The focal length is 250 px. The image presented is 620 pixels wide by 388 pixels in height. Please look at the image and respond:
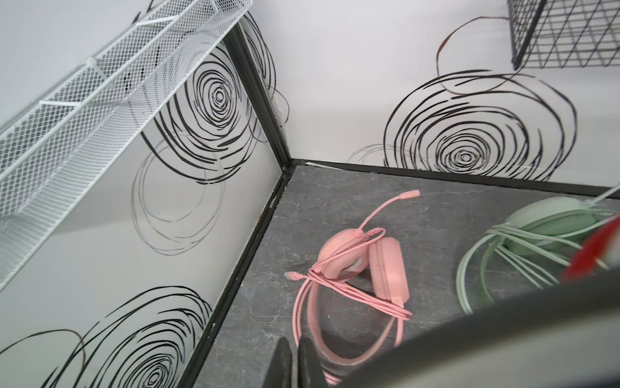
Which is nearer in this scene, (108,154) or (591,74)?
(108,154)

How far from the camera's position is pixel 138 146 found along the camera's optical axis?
36.5 centimetres

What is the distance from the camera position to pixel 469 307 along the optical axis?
38.4 cm

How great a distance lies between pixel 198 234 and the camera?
48.4 cm

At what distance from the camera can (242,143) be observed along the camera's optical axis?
1.876 feet

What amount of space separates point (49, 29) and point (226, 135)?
0.942 ft

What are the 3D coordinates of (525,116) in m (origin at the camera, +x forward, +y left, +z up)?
(0.456, -0.367, 0.123)

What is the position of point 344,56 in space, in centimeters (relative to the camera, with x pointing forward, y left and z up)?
(48.8, -6.3, 24.0)

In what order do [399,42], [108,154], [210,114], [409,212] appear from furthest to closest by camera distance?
[409,212] > [210,114] > [399,42] > [108,154]

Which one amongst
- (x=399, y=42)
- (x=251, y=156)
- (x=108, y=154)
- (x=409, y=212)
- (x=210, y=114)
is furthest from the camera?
(x=251, y=156)

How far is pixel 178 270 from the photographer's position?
45.0cm

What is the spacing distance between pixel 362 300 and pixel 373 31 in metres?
0.409

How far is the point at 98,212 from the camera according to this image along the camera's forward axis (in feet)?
1.064

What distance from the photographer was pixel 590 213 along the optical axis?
13.96 inches

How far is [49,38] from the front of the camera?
0.262 meters

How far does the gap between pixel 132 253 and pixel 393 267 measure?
0.397 meters

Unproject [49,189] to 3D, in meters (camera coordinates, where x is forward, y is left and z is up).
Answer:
(0.229, 0.254, 0.004)

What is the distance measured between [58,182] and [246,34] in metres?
0.426

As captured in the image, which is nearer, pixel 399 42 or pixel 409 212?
pixel 399 42

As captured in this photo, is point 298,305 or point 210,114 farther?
point 210,114

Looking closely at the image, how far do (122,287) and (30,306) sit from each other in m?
0.103

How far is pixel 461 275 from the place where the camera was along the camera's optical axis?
40.7 cm

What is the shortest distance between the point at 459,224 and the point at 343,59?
363 mm
